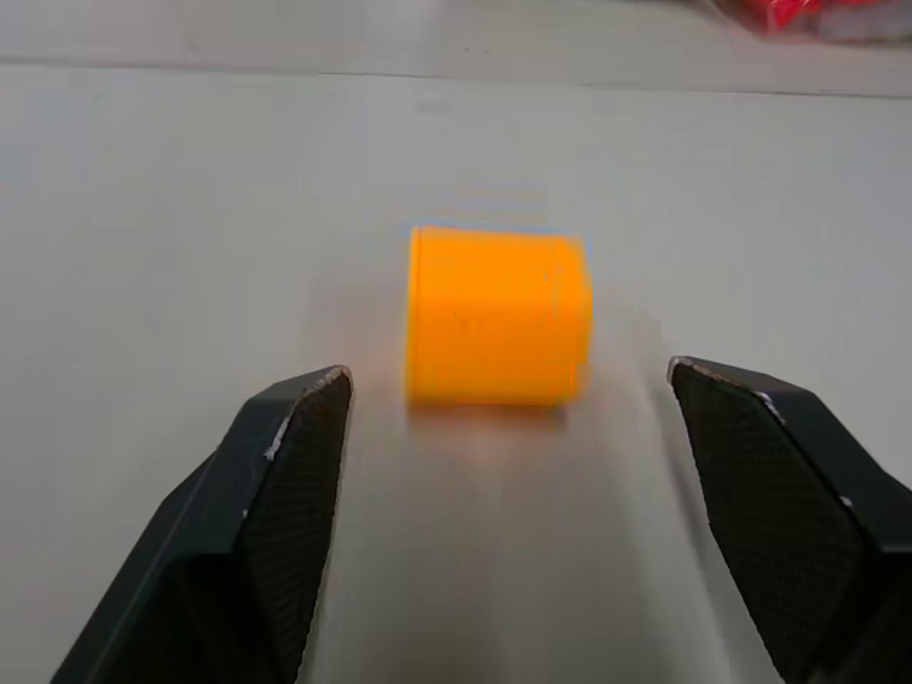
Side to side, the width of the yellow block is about three centimetres.
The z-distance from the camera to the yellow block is ten centimetres.
